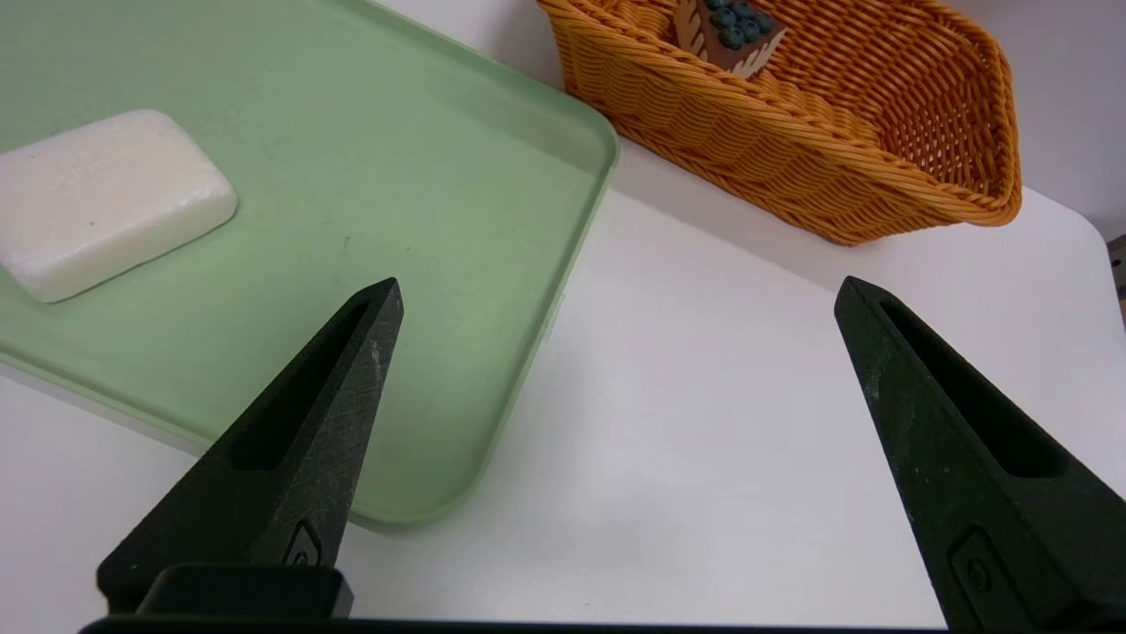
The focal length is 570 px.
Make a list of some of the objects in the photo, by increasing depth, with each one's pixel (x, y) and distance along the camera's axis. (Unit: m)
white soap bar: [83, 207]; 0.229 m
green tray: [360, 144]; 0.312 m
brown wicker basket: [870, 120]; 0.429 m

